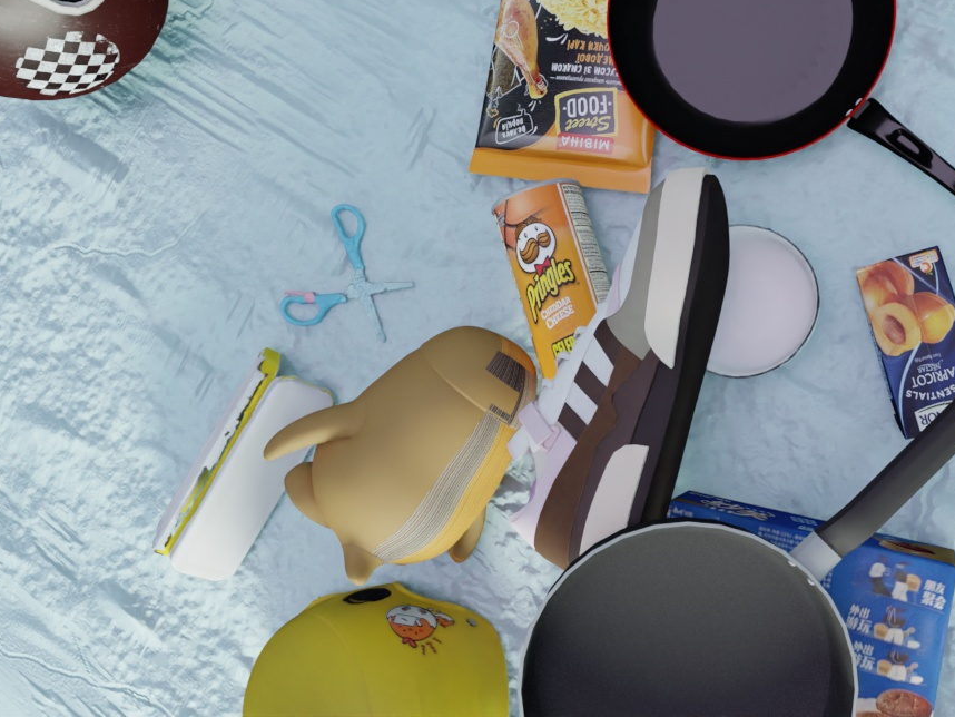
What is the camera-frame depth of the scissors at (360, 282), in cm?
91.3
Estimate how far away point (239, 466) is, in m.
0.88
